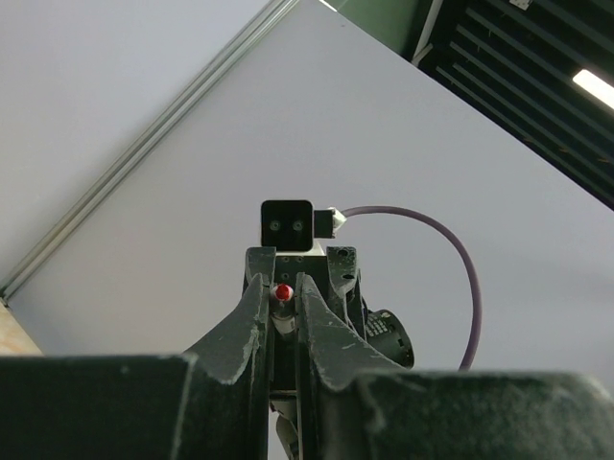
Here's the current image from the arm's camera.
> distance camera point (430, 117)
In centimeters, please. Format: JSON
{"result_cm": 85.3}
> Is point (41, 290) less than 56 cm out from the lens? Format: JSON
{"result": false}
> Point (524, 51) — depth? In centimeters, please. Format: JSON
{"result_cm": 213.3}
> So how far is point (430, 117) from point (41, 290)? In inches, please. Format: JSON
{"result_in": 35.3}
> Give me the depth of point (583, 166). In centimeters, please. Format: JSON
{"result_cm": 268.1}
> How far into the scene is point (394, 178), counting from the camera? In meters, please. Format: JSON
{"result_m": 0.839}
